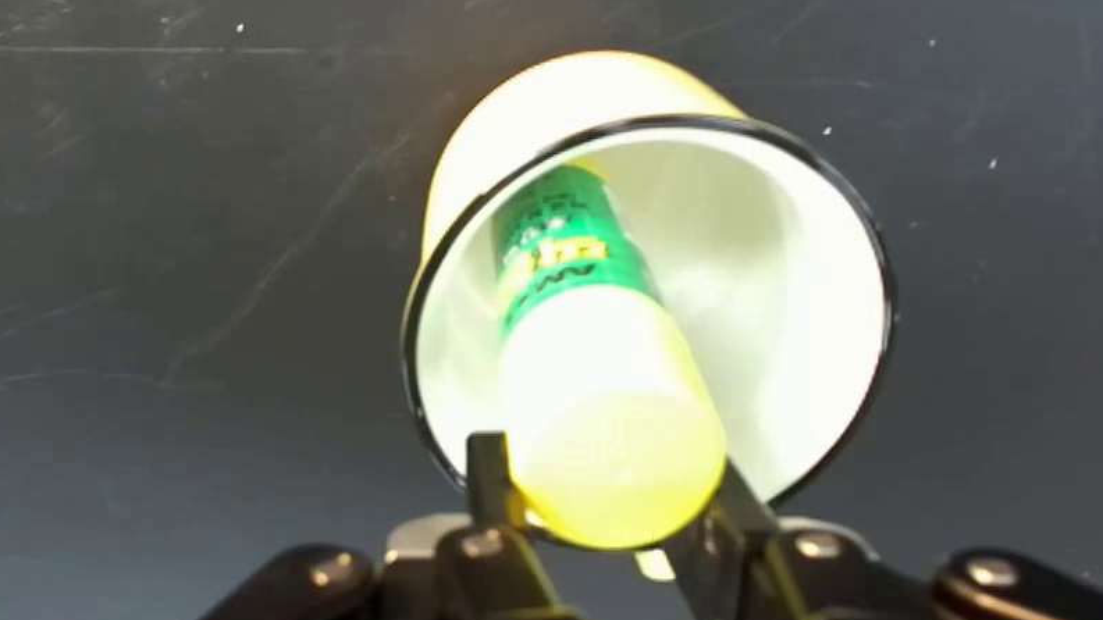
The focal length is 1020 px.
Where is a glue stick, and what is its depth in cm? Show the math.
Pixel: (609, 417)
Edge pixels: (500, 400), (677, 325)
Size in the image = sqrt((677 - 500)^2 + (400 - 325)^2) = 192 px
Real size ≈ 3.0 cm
Depth = focal length * real size / size in the image = 1020 * 3.0 / 192 = 15.9 cm
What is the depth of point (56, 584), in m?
0.347
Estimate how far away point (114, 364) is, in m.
0.305
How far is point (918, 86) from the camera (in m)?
0.260
